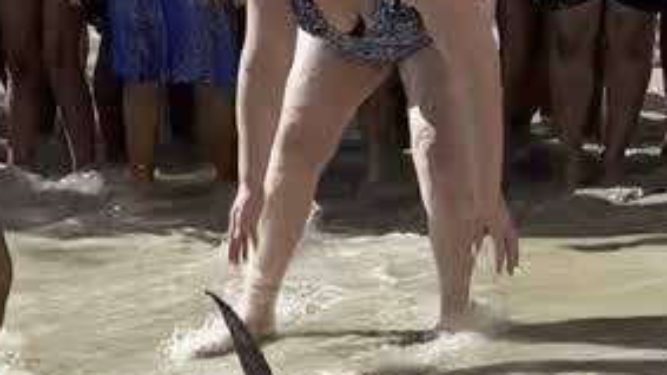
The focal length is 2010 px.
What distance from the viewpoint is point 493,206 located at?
5.59 meters

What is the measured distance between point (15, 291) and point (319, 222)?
126 centimetres

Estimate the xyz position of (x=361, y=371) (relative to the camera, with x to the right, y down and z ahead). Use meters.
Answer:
(0.08, 0.52, 5.68)

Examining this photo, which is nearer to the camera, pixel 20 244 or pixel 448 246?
pixel 448 246

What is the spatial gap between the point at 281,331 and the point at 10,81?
8.92 ft

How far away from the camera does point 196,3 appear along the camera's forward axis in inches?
300

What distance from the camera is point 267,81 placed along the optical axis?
5807mm

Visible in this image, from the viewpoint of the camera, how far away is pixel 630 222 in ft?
23.7

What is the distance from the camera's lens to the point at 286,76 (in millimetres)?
5822

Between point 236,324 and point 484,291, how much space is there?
240 cm

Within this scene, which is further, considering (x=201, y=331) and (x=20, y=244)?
(x=20, y=244)

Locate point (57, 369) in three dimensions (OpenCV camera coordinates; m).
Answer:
(-0.80, 0.53, 5.85)

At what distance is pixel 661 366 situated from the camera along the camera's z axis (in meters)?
5.56

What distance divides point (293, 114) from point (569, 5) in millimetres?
2085

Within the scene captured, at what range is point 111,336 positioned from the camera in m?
6.22

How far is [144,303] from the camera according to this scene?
659 centimetres

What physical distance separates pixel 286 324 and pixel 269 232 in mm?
361

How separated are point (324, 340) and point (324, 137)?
63 cm

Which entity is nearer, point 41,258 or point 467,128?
point 467,128

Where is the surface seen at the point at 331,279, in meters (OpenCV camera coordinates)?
(-0.01, 0.31, 6.72)

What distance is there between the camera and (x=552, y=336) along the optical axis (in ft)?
19.5
